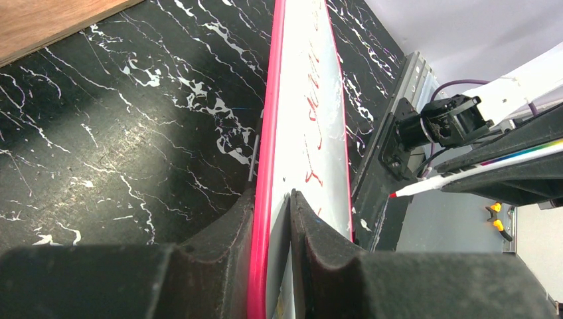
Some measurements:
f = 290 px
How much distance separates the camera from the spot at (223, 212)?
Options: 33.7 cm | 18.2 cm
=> 33.7 cm
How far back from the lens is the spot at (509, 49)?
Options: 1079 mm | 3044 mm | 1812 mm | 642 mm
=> 642 mm
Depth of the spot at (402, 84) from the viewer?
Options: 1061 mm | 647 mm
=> 647 mm
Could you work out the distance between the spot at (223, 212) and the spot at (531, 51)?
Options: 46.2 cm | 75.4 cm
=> 75.4 cm
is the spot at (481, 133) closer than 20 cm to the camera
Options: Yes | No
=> No
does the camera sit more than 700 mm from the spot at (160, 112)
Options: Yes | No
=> No
